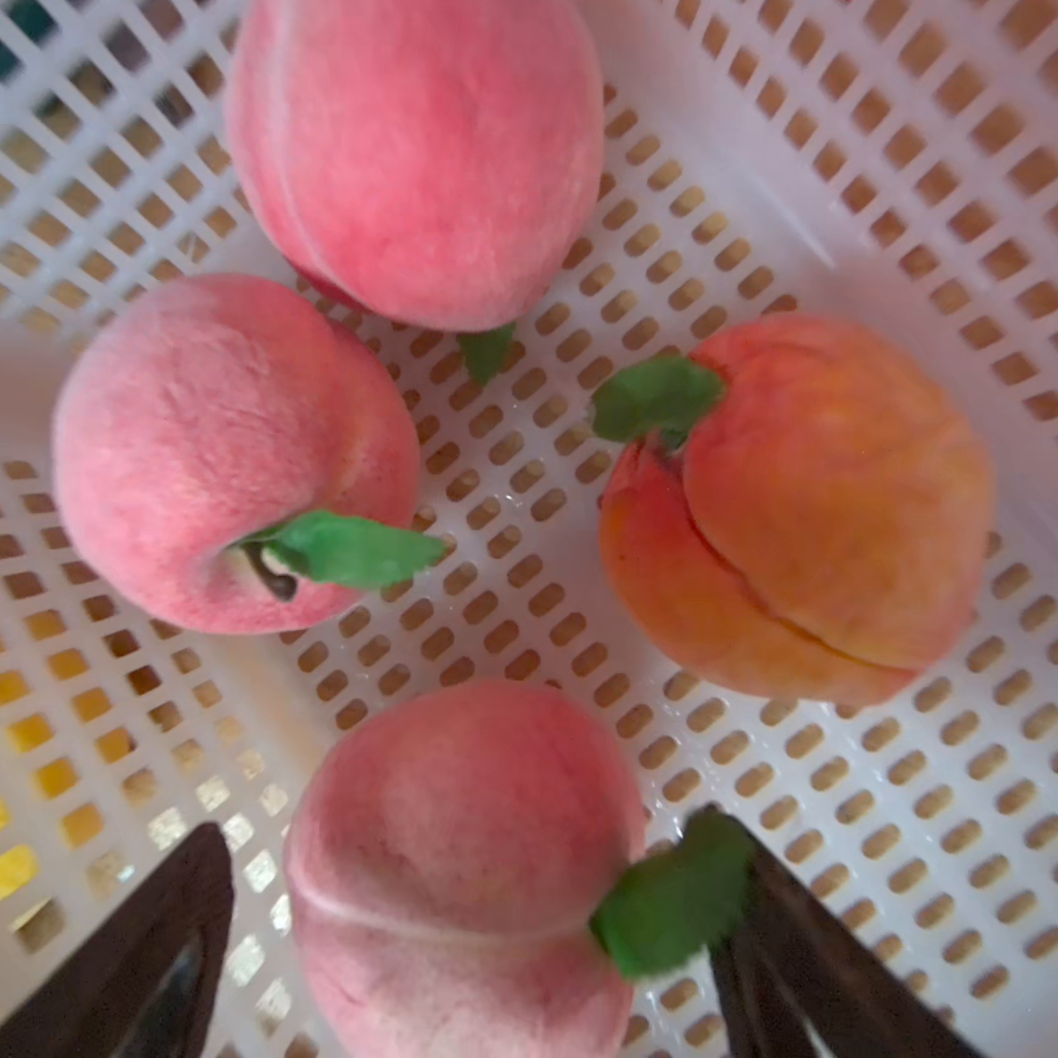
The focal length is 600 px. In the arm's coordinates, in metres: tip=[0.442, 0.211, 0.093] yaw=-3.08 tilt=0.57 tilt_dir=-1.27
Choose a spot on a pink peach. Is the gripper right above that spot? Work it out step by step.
Pink peach: at (441, 775)
Spot straight below the gripper: (469, 853)
Error right in the picture ≈ -0.004 m
Error up in the picture ≈ 0.011 m
Picture right, in the arm's axes = (cos(yaw), sin(yaw)) = (cos(-3.08), sin(-3.08)) = (-0.998, -0.062)
Picture up, in the arm's axes = (-sin(yaw), cos(yaw)) = (0.062, -0.998)
Move = error right * picture right + error up * picture up = -0.004 * (-0.998, -0.062) + 0.011 * (0.062, -0.998) = (0.005, -0.011) m
Target = tip + move = (0.442, 0.211) + (0.005, -0.011) = (0.447, 0.200) m
Distance to move = sqrt(0.005^2 + (-0.011)^2) = 0.012 m
Lined up (within 0.02 m)? 0.012 < 0.02, so yes
